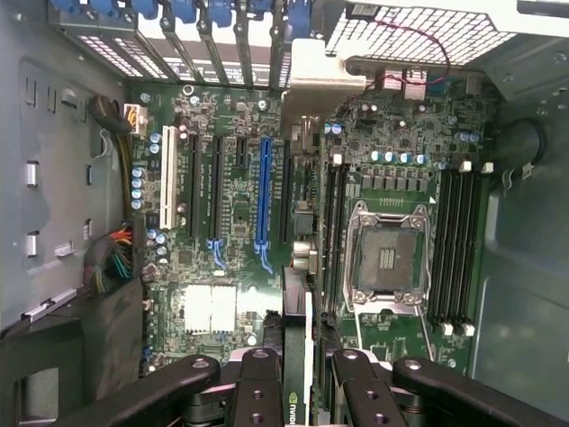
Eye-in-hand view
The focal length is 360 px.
From the viewpoint of this photo, the gpu located at (299,356) is 12.4 cm away.
distance from the open processor socket located at (386,258) to the gpu located at (299,356) is roughly 21.8 cm
Between point (107,17) and the open processor socket located at (386,258), the one closer to the camera is point (107,17).
The z-distance from the camera to point (176,177) is 30.7 cm.
